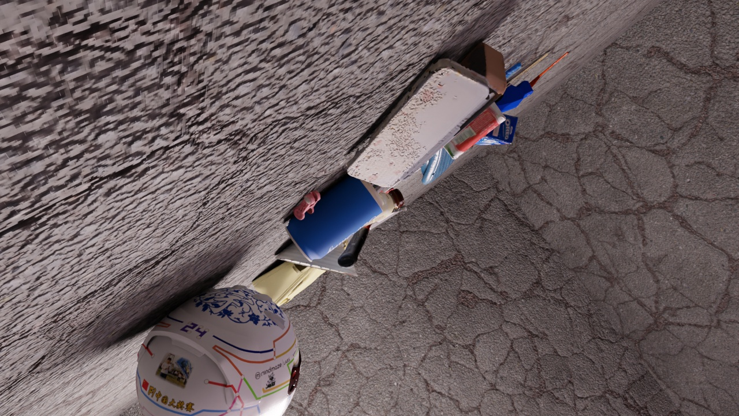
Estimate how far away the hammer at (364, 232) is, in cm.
114.0
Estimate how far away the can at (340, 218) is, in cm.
82.9
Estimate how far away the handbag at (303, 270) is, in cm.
130.9
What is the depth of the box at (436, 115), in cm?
66.5
